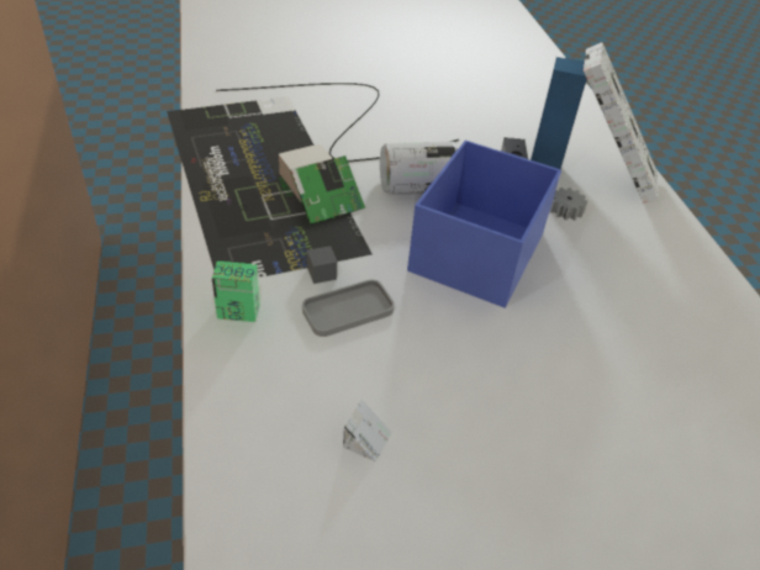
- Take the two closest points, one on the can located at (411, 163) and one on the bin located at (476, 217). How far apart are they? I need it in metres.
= 0.006
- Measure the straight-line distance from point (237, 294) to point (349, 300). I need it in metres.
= 0.145
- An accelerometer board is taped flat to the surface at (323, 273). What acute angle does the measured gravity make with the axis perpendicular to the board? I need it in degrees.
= 90
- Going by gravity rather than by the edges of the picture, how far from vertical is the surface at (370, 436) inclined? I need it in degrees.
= 47
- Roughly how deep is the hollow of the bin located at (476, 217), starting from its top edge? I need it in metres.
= 0.109
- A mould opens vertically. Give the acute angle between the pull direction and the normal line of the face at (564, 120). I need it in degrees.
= 90
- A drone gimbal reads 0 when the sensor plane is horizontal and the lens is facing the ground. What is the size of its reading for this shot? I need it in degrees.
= 46
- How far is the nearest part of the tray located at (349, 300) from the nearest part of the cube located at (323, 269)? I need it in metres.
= 0.025
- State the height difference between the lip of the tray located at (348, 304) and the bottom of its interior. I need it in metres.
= 0.008
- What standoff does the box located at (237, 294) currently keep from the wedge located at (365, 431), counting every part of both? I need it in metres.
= 0.187
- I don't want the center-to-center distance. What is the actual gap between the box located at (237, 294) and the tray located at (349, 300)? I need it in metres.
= 0.053
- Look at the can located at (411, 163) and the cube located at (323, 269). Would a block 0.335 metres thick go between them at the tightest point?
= no
